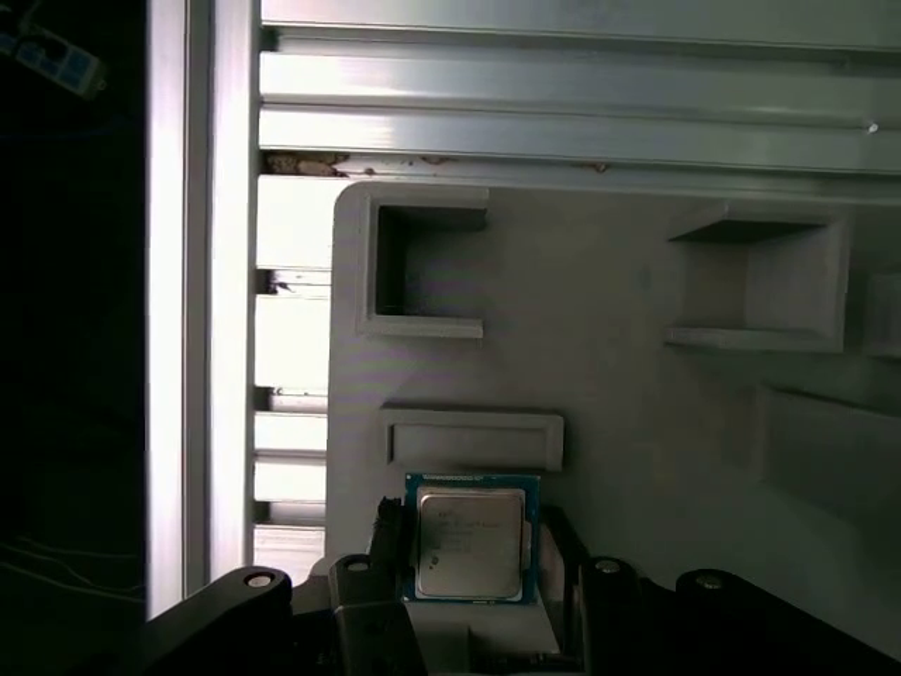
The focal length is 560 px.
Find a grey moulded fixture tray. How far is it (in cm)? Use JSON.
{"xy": [427, 440], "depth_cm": 17.6}
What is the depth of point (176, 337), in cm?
18.8
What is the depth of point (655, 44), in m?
0.183
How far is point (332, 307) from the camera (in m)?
0.183
